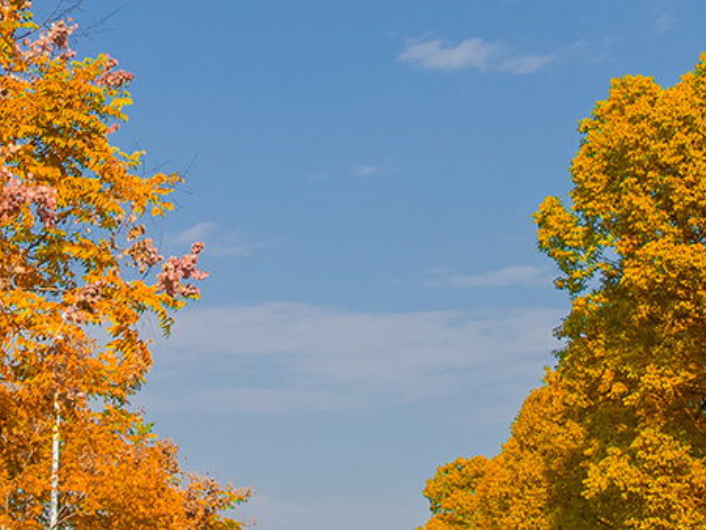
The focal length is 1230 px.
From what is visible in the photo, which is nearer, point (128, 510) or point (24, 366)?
point (24, 366)

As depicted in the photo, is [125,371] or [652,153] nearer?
[125,371]

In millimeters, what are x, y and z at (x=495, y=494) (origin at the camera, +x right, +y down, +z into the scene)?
(5700, 9185, 49677)

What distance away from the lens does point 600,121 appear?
86.4 feet

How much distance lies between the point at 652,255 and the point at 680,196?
1.34 meters

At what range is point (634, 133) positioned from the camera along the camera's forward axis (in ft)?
77.5

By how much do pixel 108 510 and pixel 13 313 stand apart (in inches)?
541

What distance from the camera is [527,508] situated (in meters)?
36.6

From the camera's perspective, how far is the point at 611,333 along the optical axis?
24572mm

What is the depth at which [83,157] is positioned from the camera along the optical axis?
14.8m

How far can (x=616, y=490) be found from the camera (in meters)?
23.5

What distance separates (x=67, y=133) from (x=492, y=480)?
4249 centimetres

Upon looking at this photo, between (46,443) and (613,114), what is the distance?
13052mm

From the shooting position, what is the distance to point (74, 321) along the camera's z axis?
13.2m

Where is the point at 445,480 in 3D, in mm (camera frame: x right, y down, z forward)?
(5867, 13659, 78513)

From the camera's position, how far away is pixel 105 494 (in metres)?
25.1

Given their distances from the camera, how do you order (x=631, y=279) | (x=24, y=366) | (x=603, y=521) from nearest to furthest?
(x=24, y=366) → (x=631, y=279) → (x=603, y=521)

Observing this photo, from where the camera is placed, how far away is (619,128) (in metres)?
23.9

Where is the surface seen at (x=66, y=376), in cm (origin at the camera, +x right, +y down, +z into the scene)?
(-322, 125, 1371)

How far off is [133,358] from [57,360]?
0.99m

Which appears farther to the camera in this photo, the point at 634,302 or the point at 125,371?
the point at 634,302

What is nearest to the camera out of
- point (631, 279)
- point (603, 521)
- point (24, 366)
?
point (24, 366)

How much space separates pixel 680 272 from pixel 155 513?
11430mm
